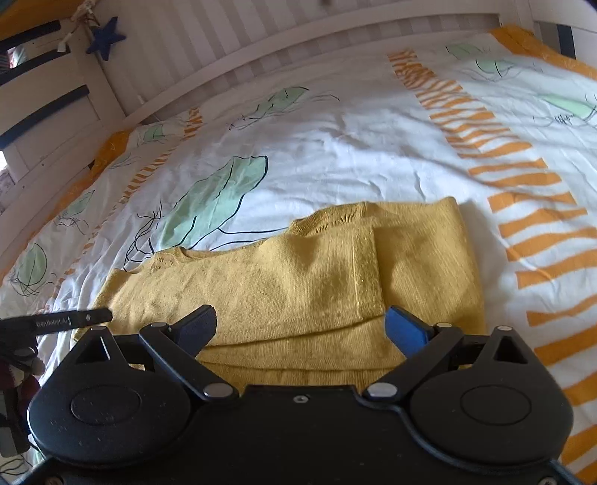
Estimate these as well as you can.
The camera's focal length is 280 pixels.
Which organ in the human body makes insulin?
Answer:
The pancreas
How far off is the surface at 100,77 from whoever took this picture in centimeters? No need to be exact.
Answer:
95
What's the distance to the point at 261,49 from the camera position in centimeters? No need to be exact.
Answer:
88
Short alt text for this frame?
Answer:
Gripper facing folded mustard garment
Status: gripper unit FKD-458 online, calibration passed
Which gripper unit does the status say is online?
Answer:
FKD-458
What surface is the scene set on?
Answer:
It's a bed with a white cover printed with leaves and orange stripes.
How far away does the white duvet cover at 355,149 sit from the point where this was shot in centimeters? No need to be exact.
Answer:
34
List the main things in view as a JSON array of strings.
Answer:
["folded mustard-yellow garment", "black gripper", "patterned white bed cover", "white bed frame", "dark blue star"]
